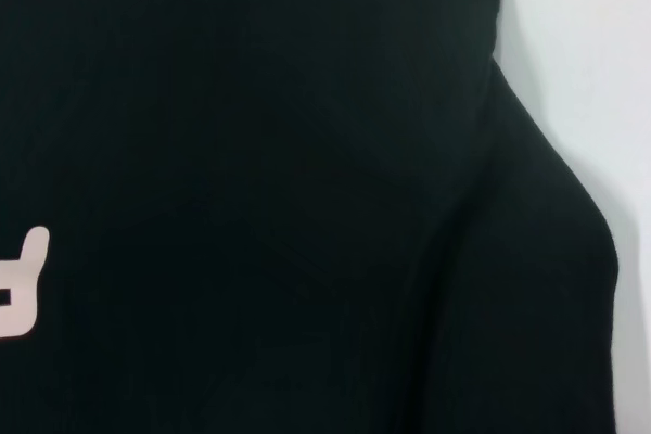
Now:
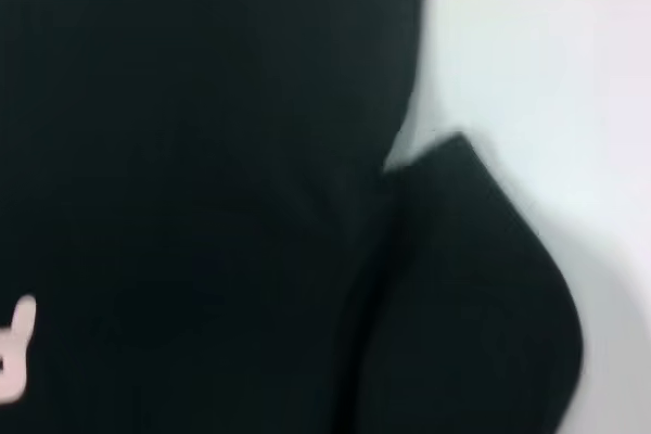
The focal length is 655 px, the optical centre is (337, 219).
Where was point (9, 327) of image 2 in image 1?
[16, 259]
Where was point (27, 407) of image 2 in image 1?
[39, 341]
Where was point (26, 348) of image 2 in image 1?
[37, 280]
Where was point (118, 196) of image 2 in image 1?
[145, 118]
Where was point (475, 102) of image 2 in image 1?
[567, 26]
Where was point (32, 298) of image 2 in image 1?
[44, 230]
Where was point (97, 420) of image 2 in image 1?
[116, 363]
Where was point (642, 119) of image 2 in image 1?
out of view
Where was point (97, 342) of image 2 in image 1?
[118, 277]
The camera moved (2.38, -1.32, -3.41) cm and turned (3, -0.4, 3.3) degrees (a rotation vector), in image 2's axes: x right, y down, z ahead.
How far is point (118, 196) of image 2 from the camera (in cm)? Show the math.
Same point in image 1: (145, 118)
Lens distortion: small
With the camera's turn undone = (145, 118) rotated by (-3, 0.4, -3.3) degrees = (147, 164)
Shift in y = 164 − 196 = -32 px
Pixels from centre = 164 − 219 = -55 px
Depth = (focal length × move down − pixels from centre × move ahead) ÷ shift = (655 × (-1.32) − (-55) × (-3.41)) ÷ (-32) = (-864.6 − 187.55) ÷ (-32) = -1052.15 ÷ (-32) = 32.9 cm
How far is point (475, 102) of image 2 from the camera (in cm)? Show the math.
Same point in image 1: (567, 26)
Lens distortion: small
With the camera's turn undone = (567, 26) rotated by (-3, 0.4, -3.3) degrees = (558, 49)
Shift in x = 558 − 475 = 83 px
Pixels from centre = 558 − 337 = 221 px
Depth = (focal length × move right − pixels from centre × move ahead) ÷ shift = (655 × 2.38 − 221 × (-3.41)) ÷ 83 = (1558.9 − (-753.61)) ÷ 83 = 2312.51 ÷ 83 = 27.9 cm
